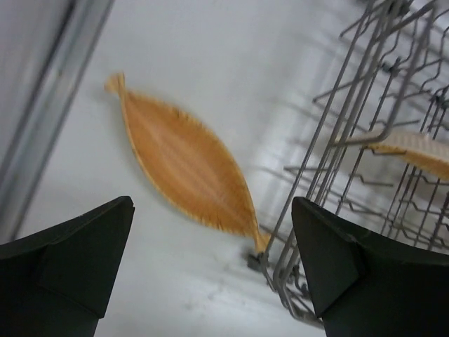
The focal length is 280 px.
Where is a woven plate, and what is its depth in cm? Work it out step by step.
Position in the image: (181, 156)
Opposite edges: (106, 82), (267, 242)
Apparent size = √((267 - 106)² + (242 - 82)²) = 227 px
Actual size ≈ 28.4 cm
Distance = focal length × actual size / apparent size = 280 × 28.4 / 227 = 35.0 cm
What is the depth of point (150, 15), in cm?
38.1
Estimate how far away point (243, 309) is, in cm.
42.0
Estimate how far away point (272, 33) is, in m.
0.42
